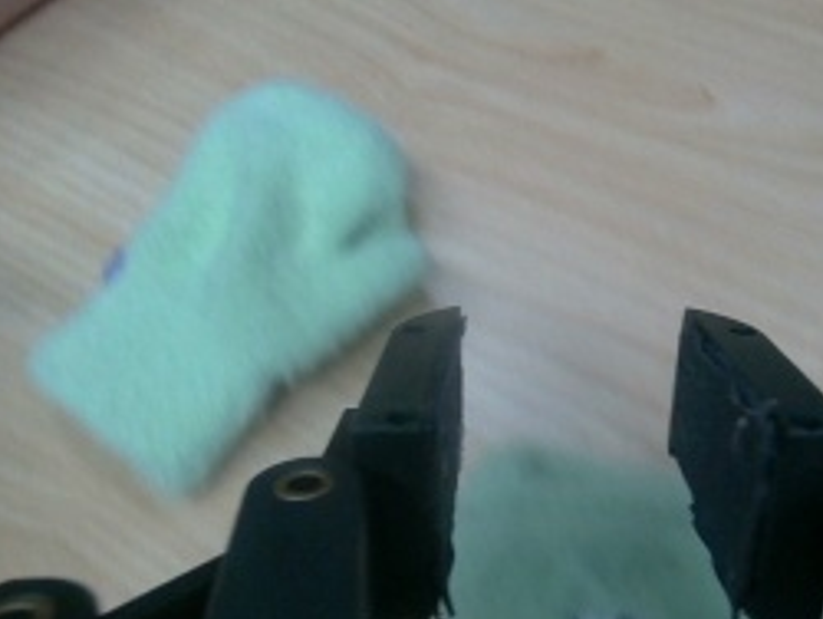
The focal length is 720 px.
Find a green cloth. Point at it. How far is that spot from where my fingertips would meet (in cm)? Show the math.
Where the fingertips would meet: at (555, 380), depth ~ 11.2 cm
Green cloth: at (274, 251), depth ~ 18.5 cm
Forward = object depth - fingertip depth = 18.5 - 11.2 = 7.3 cm
Right of the fingertips ~ -6.7 cm
Down from the fingertips ~ -2.9 cm
Straight-line distance = sqrt(forward**2 + right**2 + down**2) = sqrt(7.3**2 + (-6.7)**2 + (-2.9)**2) = 10.3 cm
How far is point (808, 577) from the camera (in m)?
0.08
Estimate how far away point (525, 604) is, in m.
0.16
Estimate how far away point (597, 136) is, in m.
0.23
